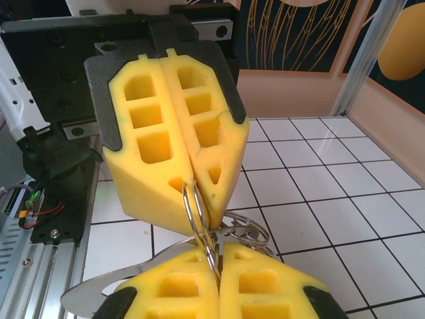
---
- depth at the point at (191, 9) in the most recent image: 12.3 cm.
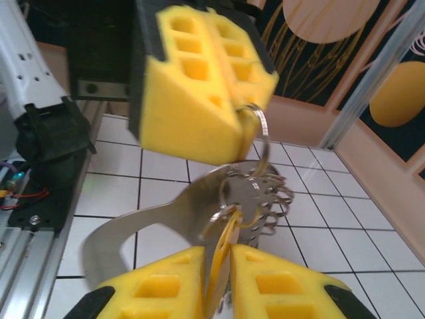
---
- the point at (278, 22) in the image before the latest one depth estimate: 65.8 cm.
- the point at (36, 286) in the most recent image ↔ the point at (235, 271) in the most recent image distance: 36.3 cm.
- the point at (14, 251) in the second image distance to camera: 34.8 cm.
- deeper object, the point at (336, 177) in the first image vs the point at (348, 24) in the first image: The point at (348, 24) in the first image.
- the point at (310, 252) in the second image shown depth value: 49.7 cm.
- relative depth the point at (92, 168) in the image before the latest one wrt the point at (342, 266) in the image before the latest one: 9.8 cm.
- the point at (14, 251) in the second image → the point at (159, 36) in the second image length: 39.3 cm.
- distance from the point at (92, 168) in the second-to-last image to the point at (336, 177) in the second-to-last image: 52.0 cm.
